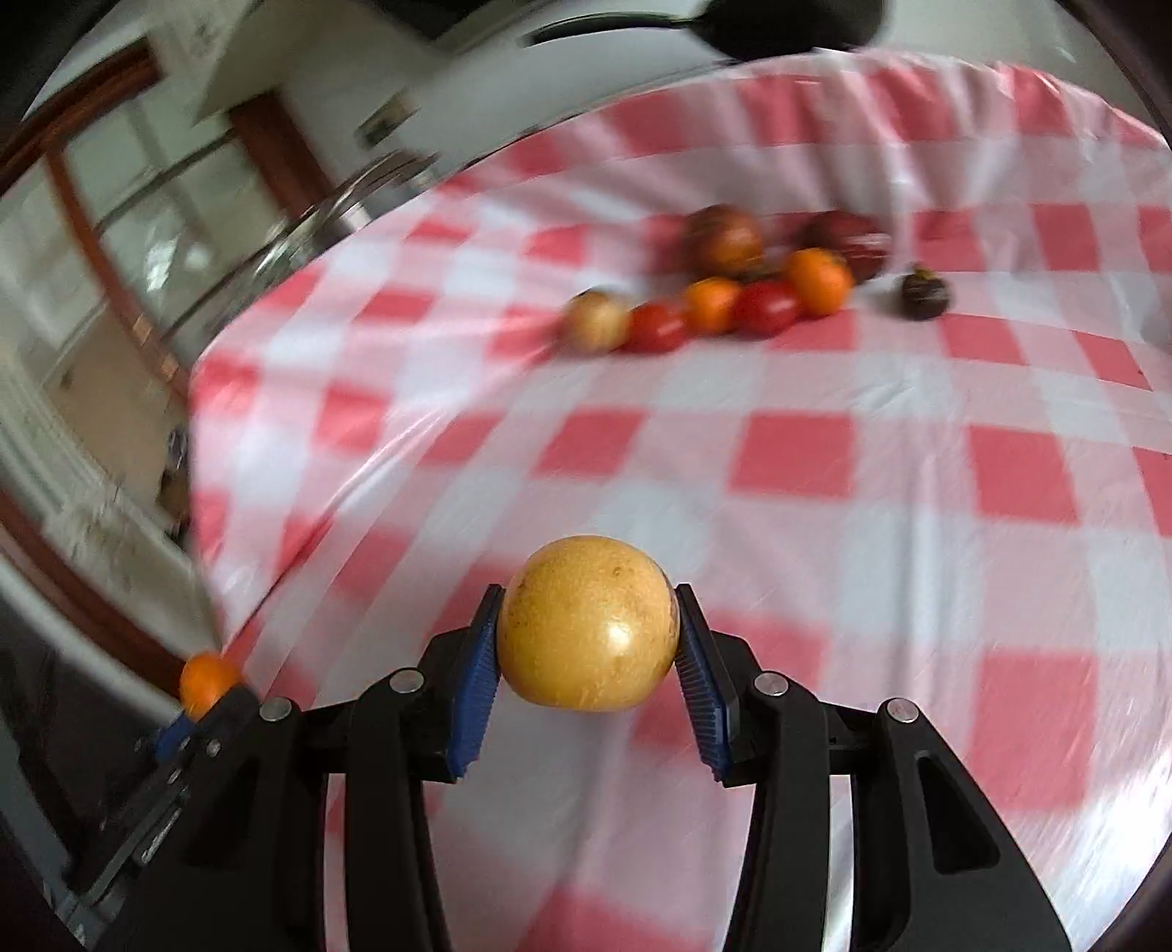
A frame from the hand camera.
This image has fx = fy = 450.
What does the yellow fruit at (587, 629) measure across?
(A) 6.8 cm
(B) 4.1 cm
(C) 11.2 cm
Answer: (B) 4.1 cm
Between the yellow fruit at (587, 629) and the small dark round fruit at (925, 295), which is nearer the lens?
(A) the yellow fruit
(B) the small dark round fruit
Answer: (A) the yellow fruit
